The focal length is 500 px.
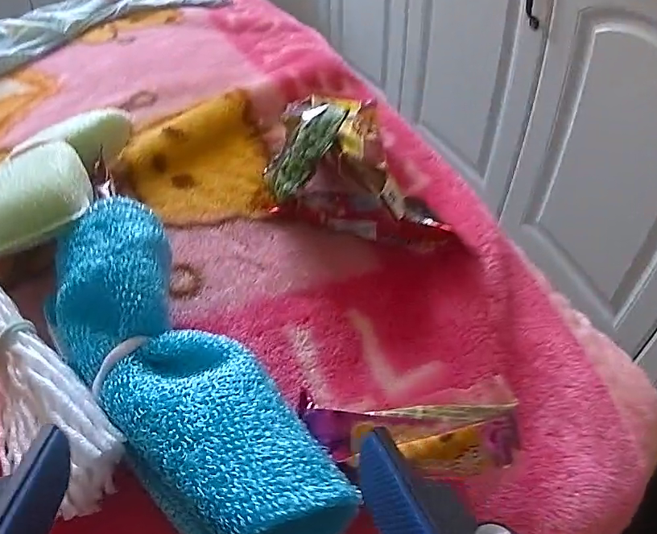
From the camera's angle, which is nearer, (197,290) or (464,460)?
(464,460)

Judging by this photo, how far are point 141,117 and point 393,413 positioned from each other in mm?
284

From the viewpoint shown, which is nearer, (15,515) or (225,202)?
(15,515)

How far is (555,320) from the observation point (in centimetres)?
22.2

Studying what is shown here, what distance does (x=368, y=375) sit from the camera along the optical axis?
195 millimetres

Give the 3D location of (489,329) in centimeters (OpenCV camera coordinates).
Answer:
(7.0, 2.5, 20.4)

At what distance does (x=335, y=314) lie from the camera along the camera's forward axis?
0.22 metres

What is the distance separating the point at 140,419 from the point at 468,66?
965 millimetres

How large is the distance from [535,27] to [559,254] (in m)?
0.40

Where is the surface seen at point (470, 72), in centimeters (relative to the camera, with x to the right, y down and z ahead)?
(30.2, -38.9, 91.9)

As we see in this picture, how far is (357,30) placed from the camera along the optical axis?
1.25m

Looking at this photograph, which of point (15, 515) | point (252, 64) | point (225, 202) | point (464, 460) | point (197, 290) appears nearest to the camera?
point (15, 515)

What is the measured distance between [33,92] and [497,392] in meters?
0.45

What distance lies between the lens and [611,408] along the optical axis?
18.8 centimetres

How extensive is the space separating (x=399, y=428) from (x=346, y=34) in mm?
1357

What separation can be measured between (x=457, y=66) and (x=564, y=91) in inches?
11.26

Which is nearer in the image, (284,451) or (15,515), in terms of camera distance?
(15,515)

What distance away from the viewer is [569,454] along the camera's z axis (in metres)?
0.17

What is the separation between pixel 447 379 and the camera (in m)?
0.19

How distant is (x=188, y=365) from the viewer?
0.15 metres

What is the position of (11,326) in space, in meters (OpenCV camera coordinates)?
(-0.116, 0.021, 0.154)

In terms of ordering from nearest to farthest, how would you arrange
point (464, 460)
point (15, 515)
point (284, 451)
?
point (15, 515), point (284, 451), point (464, 460)

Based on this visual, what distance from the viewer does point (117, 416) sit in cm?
13.8
